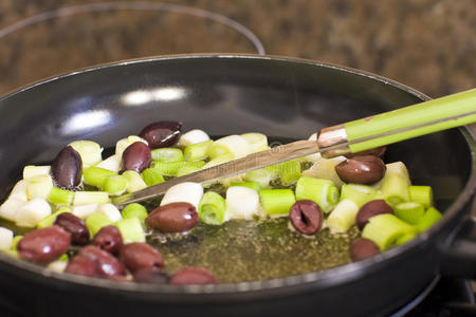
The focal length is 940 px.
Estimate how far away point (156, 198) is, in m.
0.487
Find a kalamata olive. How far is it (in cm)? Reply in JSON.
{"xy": [43, 244], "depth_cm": 41.5}
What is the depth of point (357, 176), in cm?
48.4
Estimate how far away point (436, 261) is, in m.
0.394
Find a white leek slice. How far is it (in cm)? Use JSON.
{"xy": [184, 193], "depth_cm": 46.8}
